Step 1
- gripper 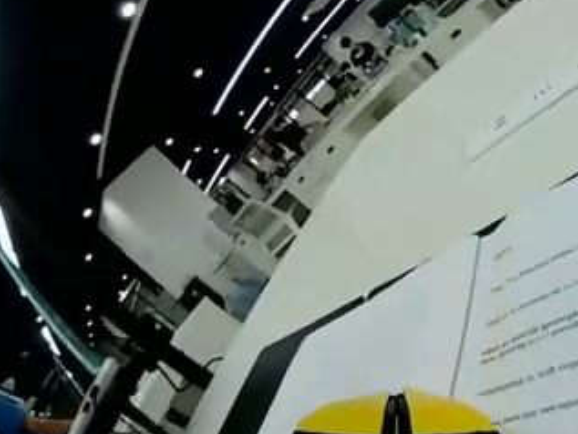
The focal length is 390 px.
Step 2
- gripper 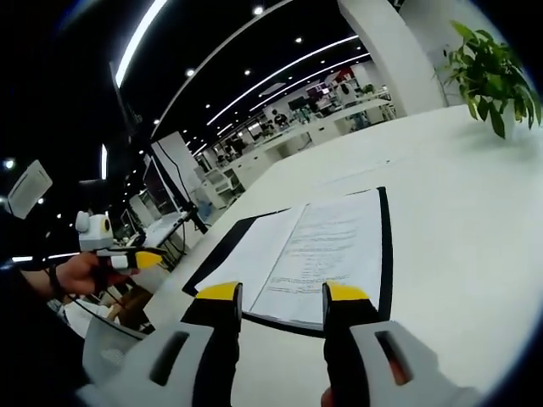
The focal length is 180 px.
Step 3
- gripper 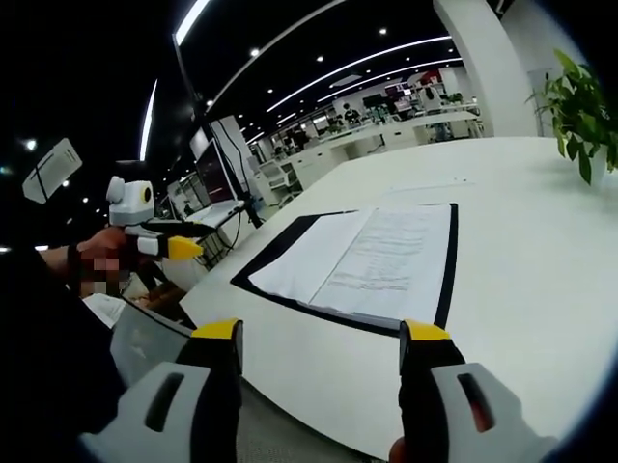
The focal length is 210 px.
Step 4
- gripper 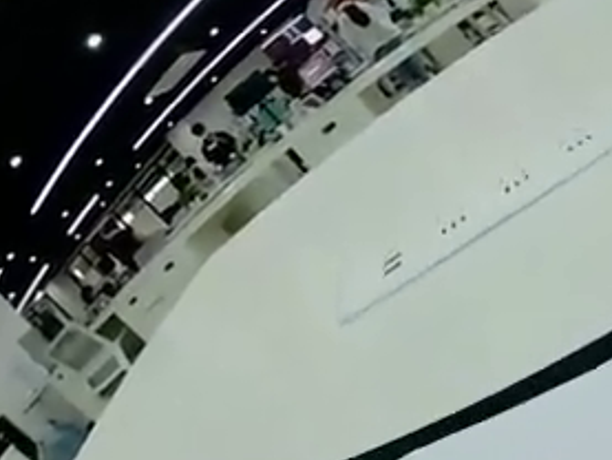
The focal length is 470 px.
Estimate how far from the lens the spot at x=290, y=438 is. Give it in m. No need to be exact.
0.20 m.
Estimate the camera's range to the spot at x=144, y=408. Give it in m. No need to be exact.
0.43 m.
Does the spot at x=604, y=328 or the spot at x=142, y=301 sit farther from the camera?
The spot at x=142, y=301.
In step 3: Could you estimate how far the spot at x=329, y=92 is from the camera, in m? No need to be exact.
5.02 m.
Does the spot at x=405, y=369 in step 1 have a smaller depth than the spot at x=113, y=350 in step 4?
Yes.
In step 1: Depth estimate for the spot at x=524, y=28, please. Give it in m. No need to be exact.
0.44 m.
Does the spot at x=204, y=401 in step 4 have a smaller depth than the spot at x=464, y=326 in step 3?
No.
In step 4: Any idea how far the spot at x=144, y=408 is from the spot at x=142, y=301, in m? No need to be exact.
2.31 m.
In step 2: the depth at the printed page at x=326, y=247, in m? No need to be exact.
0.29 m.
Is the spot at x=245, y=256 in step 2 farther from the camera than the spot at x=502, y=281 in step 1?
Yes.
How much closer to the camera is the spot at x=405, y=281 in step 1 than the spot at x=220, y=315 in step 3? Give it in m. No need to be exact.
0.16 m.
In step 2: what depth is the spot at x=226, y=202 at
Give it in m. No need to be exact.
3.63 m.
